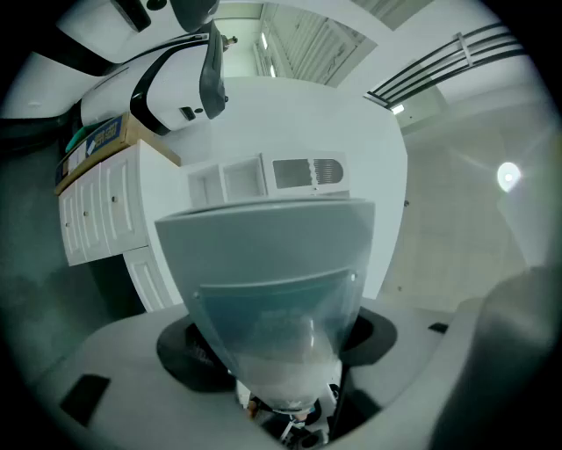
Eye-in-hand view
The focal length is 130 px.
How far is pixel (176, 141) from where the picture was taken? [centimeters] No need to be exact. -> 79 centimeters
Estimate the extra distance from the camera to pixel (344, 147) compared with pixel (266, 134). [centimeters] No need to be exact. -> 19 centimeters
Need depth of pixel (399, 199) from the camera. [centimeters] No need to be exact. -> 147 centimeters
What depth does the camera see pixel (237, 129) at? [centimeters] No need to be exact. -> 91 centimeters
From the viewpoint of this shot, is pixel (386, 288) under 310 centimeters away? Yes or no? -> yes
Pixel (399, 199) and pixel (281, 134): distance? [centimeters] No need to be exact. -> 176 centimeters
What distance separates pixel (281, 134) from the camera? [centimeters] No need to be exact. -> 100 centimeters
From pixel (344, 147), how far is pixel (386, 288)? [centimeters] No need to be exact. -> 210 centimeters
